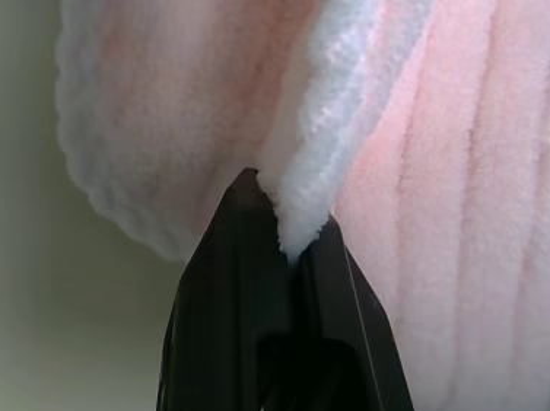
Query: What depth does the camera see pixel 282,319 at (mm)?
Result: Its depth is about 88 mm.
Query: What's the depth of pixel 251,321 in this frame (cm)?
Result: 8.5 cm or so.
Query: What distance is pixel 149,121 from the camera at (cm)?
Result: Roughly 13.0 cm.
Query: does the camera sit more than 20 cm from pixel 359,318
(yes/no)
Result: No.
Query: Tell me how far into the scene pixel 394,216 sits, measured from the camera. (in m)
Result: Looks like 0.148 m.
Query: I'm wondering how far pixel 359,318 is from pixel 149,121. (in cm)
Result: Best guess: 6.7 cm.
